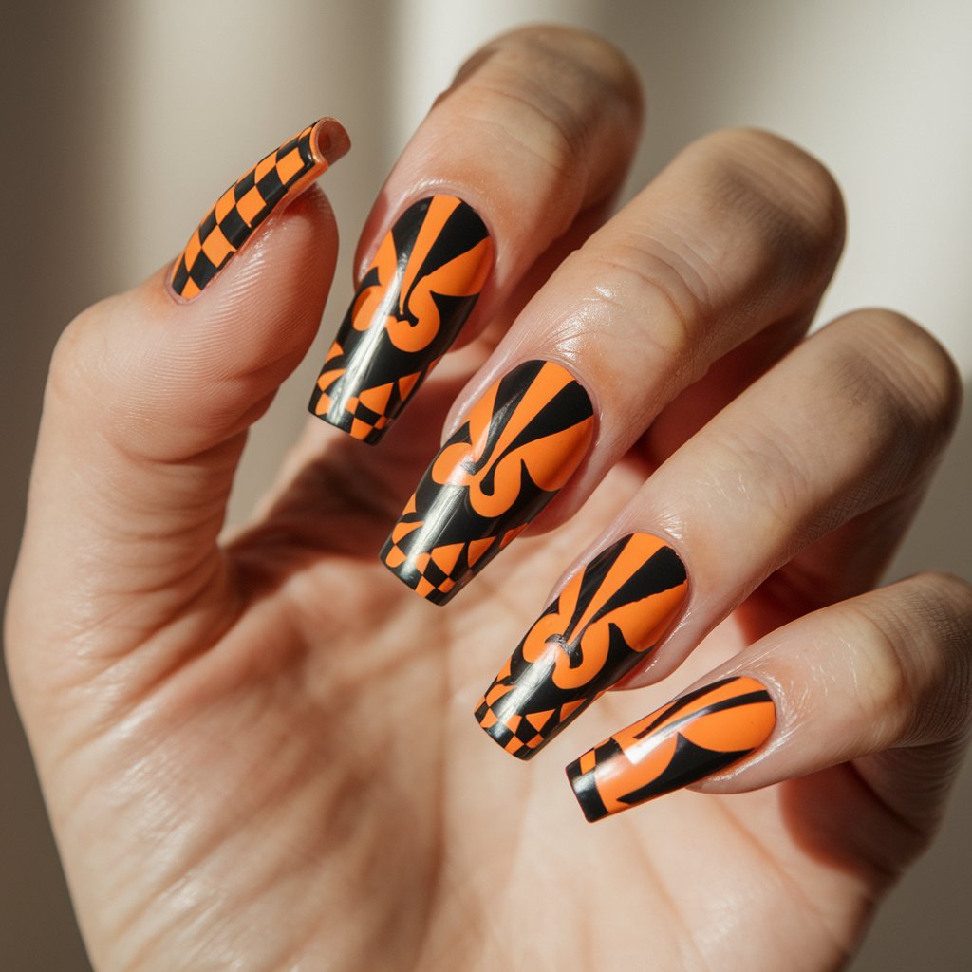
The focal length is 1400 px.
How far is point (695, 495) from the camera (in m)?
0.143
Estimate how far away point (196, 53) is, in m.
0.198
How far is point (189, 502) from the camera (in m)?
0.152
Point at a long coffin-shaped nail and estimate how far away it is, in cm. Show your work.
Position in the image: (404, 316)
Edge pixels: (340, 427), (467, 205)
Size in the image = √((467 − 340)² + (427 − 205)²) = 256 px
Physical size ≈ 2.7 cm
Distance = focal length × physical size / size in the image = 1400 × 2.7 / 256 = 14.8 cm
